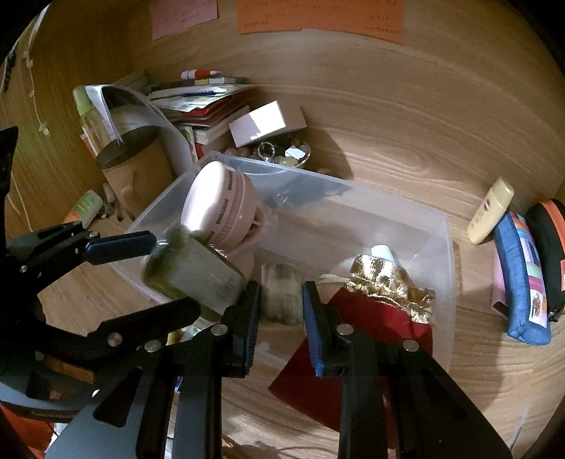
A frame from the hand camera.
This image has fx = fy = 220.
**Question:** How far away from the viewer does the jar at (x=194, y=272) sit?
A. 1 inch
B. 2 inches
C. 4 inches
**Answer:** C. 4 inches

**Question:** How far away from the viewer does the surface at (x=399, y=329) sit? Roughly is fine.
**Answer:** 4 inches

**Question:** How far away from the viewer does the surface at (x=239, y=341) sit?
A. 2 inches
B. 1 inch
C. 3 inches
**Answer:** C. 3 inches

**Question:** How far away from the viewer does the surface at (x=247, y=296) sit?
A. 4 inches
B. 2 inches
C. 8 inches
**Answer:** A. 4 inches

**Question:** How far away from the viewer does the surface at (x=112, y=228) sit?
A. 10 inches
B. 17 inches
C. 29 inches
**Answer:** A. 10 inches

